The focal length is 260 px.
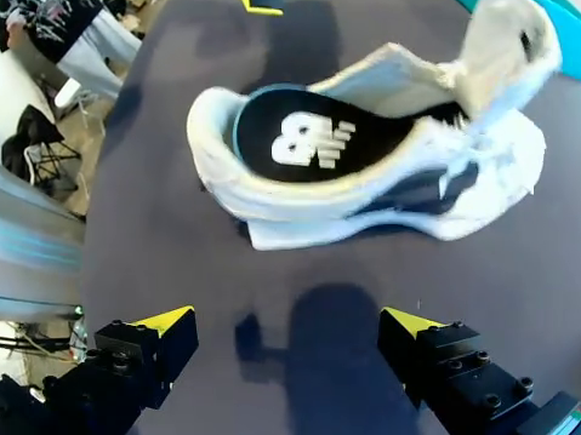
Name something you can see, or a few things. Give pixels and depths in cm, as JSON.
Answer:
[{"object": "black insole", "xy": [319, 141], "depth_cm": 14.2}]

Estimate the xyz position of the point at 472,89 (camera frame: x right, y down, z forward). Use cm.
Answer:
(9.9, -7.0, 10.0)

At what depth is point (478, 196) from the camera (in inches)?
5.60

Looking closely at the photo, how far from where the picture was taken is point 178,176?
0.801ft

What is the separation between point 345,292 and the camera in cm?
18.8

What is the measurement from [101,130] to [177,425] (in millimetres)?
2038

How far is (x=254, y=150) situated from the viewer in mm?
127

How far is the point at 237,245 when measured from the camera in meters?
0.213

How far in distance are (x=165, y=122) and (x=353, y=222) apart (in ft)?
0.819

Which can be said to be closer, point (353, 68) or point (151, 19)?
point (353, 68)

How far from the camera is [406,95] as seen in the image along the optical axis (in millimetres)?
136

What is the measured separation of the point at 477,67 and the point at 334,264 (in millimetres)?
170

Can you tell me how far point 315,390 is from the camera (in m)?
0.169

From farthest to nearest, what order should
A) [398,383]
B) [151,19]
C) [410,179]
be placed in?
1. [151,19]
2. [398,383]
3. [410,179]

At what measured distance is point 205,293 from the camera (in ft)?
0.676

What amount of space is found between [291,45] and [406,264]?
11.35 inches

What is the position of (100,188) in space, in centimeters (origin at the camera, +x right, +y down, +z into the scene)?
(-25.0, -3.9, 26.7)

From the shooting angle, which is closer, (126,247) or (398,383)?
(398,383)
